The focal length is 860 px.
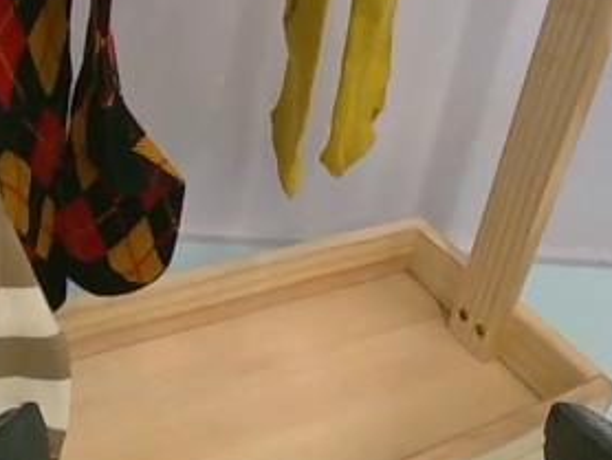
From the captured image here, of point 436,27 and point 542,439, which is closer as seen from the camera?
point 542,439

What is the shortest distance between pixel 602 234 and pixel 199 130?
40.4 cm

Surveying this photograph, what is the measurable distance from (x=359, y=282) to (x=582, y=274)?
0.727 ft

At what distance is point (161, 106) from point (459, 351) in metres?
0.31

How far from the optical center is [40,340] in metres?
0.37

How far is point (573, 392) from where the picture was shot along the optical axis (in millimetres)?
597

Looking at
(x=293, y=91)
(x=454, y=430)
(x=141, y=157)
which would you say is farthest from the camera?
(x=454, y=430)

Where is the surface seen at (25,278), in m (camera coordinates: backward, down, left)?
(-0.360, 0.021, 0.118)

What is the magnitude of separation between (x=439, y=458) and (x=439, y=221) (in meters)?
0.30

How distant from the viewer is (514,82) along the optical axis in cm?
73.9

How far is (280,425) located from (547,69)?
0.29m

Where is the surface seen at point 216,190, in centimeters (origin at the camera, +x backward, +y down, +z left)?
(-75.4, -3.3, 7.7)

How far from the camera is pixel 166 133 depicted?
2.357 feet

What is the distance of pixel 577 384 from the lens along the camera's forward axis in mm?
611

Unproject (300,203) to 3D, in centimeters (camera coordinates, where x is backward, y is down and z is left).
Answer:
(-77.6, -2.2, 0.5)

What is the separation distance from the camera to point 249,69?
698 millimetres

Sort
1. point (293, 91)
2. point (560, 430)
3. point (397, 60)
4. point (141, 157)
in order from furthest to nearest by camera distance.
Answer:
point (397, 60) → point (293, 91) → point (141, 157) → point (560, 430)

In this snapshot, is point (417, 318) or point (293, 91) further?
point (417, 318)

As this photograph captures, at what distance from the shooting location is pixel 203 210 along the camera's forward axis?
0.76 m

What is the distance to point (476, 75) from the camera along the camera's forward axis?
731 mm

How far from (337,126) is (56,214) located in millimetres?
168

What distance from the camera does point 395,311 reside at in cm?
71.0

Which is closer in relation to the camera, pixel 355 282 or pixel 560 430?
pixel 560 430
